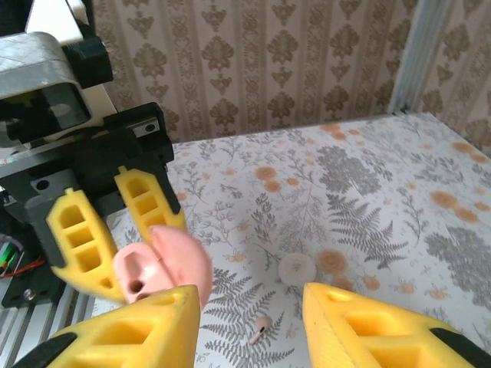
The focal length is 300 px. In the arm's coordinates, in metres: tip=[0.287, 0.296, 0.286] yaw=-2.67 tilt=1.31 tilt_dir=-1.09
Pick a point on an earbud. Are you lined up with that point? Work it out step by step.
Earbud: at (263, 322)
Where the gripper would land, going straight down: below the image
Offset right in the image ≈ 0.011 m
Offset up in the image ≈ 0.119 m
Image right, in the arm's axes = (cos(yaw), sin(yaw)) = (cos(-2.67), sin(-2.67)) = (-0.891, -0.454)
Image up, in the arm's axes = (-sin(yaw), cos(yaw)) = (0.454, -0.891)
Move = offset right * image right + offset up * image up = 0.011 * (-0.891, -0.454) + 0.119 * (0.454, -0.891) = (0.044, -0.111) m
New position = tip + move = (0.287, 0.296) + (0.044, -0.111) = (0.331, 0.185) m
Length of the move = sqrt(0.044^2 + (-0.111)^2) = 0.119 m
Lined up (within 0.02 m)? 0.119 >= 0.02, so no
